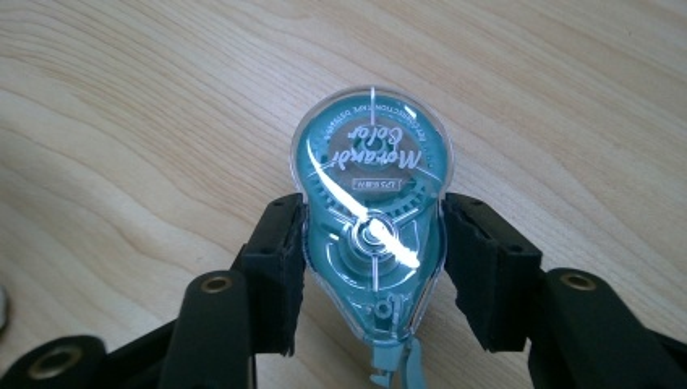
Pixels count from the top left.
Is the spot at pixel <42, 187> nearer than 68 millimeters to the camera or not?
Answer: no
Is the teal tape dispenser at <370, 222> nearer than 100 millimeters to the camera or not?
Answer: yes
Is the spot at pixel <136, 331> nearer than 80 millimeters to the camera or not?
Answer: no
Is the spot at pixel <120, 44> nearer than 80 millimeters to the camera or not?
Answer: no
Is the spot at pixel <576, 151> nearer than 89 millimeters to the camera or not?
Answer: no
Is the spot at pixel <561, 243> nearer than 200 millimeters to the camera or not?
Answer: yes
